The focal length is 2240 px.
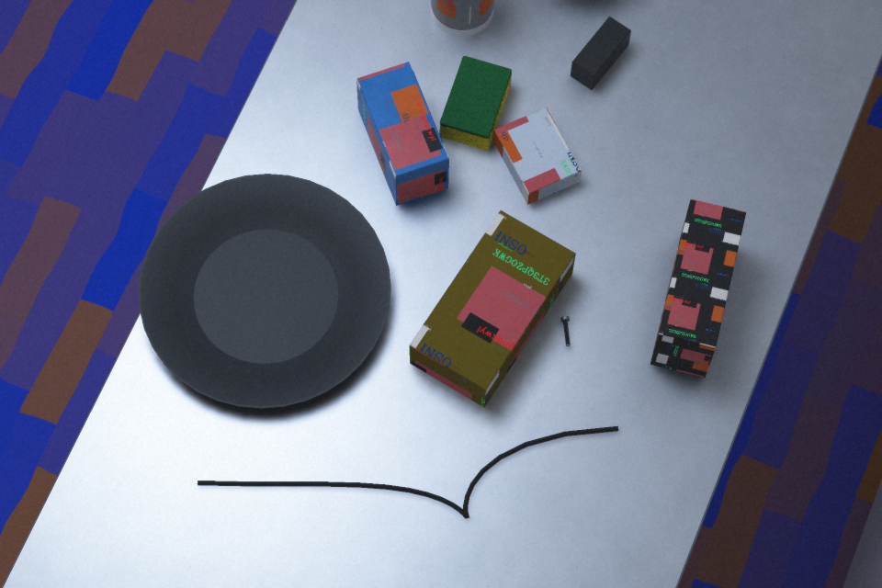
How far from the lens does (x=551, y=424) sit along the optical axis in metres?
2.314

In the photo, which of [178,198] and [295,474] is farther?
[178,198]

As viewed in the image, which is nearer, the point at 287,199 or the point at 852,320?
the point at 287,199

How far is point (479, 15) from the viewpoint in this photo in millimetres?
2443

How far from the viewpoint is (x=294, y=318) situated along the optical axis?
2.350m

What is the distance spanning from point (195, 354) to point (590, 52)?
21.21 inches

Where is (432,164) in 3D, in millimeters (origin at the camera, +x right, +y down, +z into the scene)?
(-9, -135, 2339)

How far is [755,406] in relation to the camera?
304.4cm

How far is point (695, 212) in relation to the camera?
2.303 m

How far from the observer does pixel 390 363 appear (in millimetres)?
2337

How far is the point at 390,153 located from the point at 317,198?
10.0 cm

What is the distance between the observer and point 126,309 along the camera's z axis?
10.131ft

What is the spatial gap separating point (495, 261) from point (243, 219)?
0.914 feet

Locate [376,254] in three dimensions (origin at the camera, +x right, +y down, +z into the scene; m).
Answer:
(-0.068, -0.042, 2.359)

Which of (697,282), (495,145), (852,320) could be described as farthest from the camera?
(852,320)

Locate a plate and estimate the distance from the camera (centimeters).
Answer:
[265,290], 236.1 centimeters

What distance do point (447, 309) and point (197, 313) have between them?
0.880 ft

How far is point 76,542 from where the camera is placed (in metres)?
2.263
